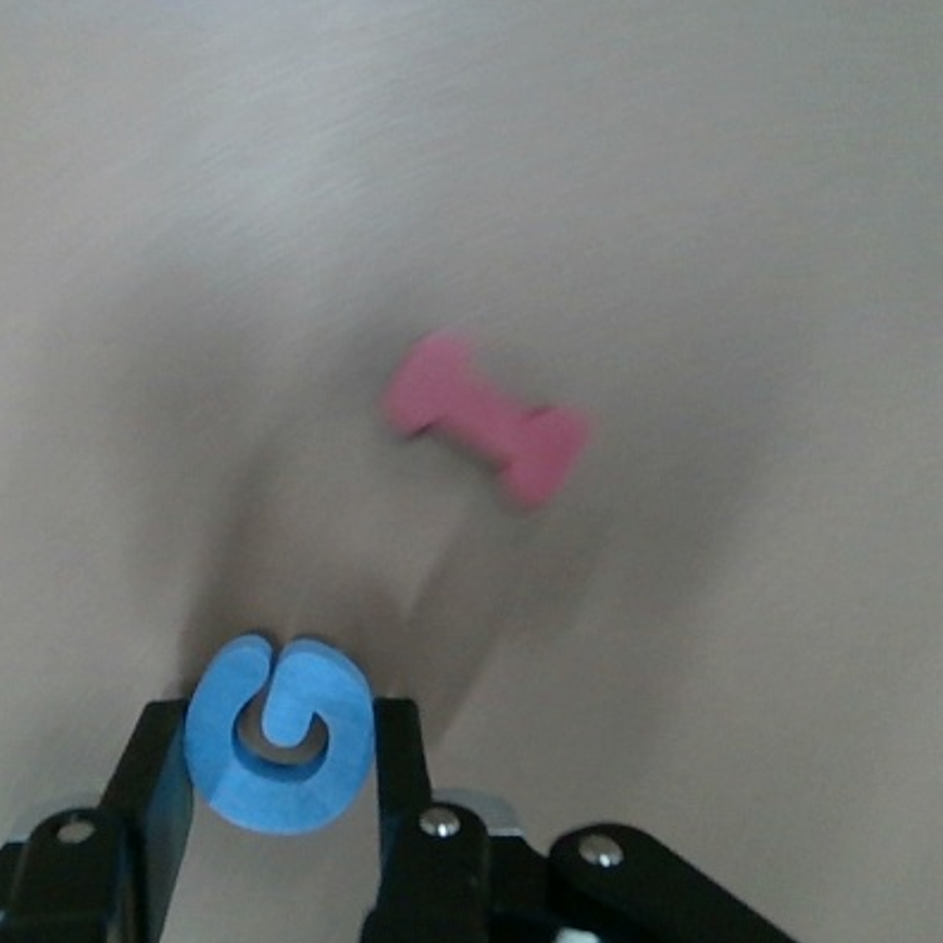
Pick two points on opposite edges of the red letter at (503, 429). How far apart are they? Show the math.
Real size ≈ 3.4 cm
Endpoints: (396, 367), (573, 470)
Apparent size = √((573 − 396)² + (470 − 367)²) = 205 px
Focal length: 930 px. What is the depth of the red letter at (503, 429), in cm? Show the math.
Distance from the camera = focal length × real size / apparent size = 930 × 3.4 / 205 = 15.4 cm
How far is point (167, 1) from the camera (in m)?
0.148
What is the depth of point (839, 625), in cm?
15.6
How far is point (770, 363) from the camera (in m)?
0.152
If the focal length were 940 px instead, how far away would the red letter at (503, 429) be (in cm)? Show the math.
Distance from the camera = focal length × real size / apparent size = 940 × 3.4 / 205 = 15.6 cm
